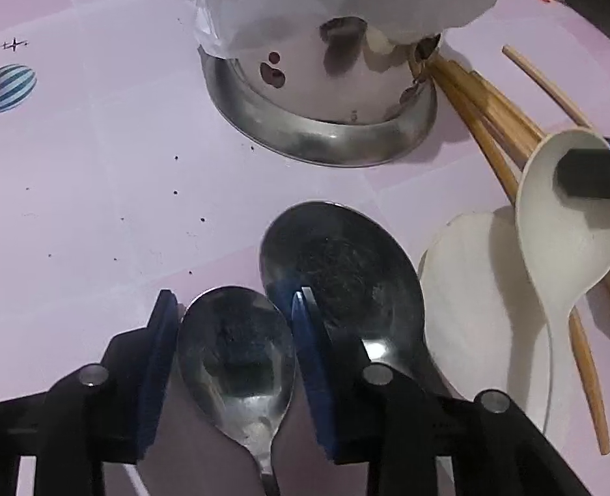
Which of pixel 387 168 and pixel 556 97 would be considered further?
pixel 556 97

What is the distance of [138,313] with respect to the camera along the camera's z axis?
0.128 m

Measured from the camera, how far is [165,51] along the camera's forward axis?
0.605 ft

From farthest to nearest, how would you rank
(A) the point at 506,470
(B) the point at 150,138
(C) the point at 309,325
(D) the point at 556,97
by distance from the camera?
(D) the point at 556,97
(B) the point at 150,138
(C) the point at 309,325
(A) the point at 506,470

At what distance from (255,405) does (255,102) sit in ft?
0.398

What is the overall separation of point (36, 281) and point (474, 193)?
0.188m

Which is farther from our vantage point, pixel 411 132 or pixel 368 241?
pixel 411 132

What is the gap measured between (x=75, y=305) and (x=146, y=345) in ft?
0.174

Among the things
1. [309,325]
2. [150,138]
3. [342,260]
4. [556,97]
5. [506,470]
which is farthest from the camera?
[556,97]

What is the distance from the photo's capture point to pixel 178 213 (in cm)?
14.6

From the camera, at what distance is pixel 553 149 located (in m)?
0.124

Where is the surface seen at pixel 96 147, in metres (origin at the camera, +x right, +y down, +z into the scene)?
(-0.090, -0.043, 0.153)

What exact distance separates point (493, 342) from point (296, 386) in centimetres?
8.0

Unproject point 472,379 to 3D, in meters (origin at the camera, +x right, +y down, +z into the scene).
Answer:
(0.064, 0.050, 0.135)

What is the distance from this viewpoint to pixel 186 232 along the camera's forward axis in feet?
0.471

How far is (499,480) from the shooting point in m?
0.056

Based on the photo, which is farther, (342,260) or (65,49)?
(65,49)

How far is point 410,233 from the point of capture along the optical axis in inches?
6.24

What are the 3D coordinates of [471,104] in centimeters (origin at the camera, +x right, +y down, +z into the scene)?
(9.2, -7.3, 19.3)

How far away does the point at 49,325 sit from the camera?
118 millimetres

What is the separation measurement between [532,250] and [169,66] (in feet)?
0.606

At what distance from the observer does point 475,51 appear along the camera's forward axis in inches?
9.02

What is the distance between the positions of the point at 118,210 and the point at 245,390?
0.084m
